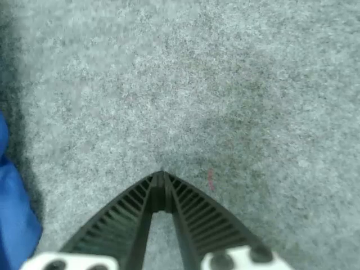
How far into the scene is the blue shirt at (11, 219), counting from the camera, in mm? 136 mm.
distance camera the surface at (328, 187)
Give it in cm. 15.3 cm.
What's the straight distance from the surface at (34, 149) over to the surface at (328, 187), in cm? 18.2 cm.
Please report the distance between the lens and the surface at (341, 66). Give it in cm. 17.5 cm.
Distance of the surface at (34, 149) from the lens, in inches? 6.3 in.
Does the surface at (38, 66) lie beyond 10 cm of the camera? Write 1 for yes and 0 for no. 1
